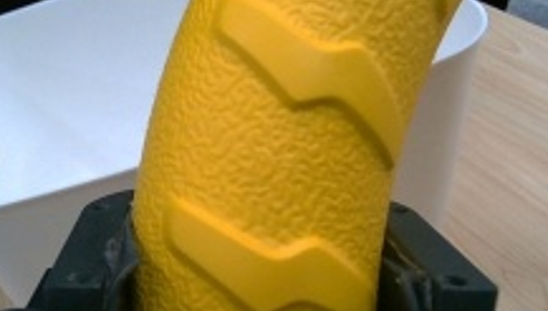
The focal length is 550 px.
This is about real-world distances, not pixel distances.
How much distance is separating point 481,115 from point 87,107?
0.288 meters

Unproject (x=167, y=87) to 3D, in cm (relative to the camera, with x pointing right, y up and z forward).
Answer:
(-1.6, 1.0, 8.2)

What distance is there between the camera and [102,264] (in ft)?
0.252

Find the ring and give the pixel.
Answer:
[276, 233]

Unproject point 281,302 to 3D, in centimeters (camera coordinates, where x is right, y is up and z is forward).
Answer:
(0.1, -2.0, 7.5)

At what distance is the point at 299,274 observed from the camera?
75 millimetres

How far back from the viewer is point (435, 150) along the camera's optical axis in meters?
0.278

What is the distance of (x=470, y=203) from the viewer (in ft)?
1.208

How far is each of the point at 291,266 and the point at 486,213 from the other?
0.315 m

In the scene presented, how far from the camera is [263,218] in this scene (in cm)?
7.5

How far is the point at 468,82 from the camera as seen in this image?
25.4cm

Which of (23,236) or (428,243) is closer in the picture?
(428,243)

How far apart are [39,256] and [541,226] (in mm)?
288

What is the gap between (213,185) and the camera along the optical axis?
0.076m

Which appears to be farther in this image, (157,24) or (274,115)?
(157,24)

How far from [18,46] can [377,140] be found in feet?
1.053

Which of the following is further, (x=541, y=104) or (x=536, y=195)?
(x=541, y=104)

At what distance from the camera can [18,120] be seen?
0.348 m
